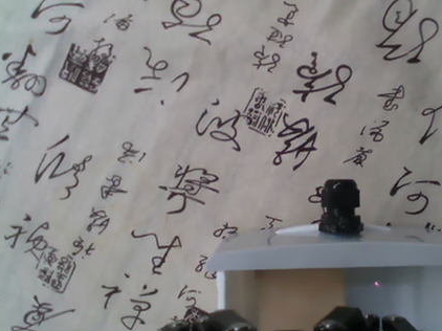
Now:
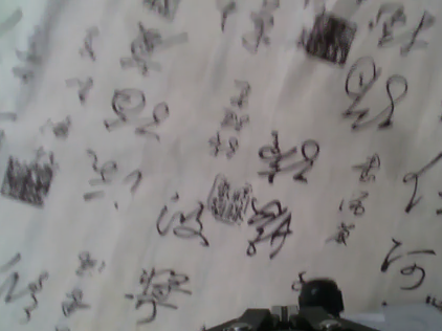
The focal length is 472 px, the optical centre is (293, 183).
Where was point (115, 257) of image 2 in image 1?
[155, 149]
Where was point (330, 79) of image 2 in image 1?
[370, 11]
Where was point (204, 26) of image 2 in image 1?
out of view
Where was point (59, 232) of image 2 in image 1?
[107, 119]
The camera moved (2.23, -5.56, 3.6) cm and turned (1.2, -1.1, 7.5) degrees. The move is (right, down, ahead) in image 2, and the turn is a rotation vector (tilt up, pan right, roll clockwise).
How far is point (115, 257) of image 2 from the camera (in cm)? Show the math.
Match in image 1: (155, 149)
Lens distortion: small
With the camera's turn undone = (155, 149) rotated by (-1.2, 1.1, -7.5) degrees = (162, 177)
Parallax in y = 177 − 257 = -80 px
Pixels from centre = 177 − 183 = -6 px
Depth = (focal length × move down − pixels from centre × move ahead) / parallax = (472 × (-5.56) − (-6) × 3.6) / (-80) = (-2624.32 − (-21.6)) / (-80) = -2602.72 / (-80) = 32.5 cm
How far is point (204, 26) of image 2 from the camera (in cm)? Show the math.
Match in image 1: out of view, so can't triangulate
Estimated depth ≈ 31.4 cm
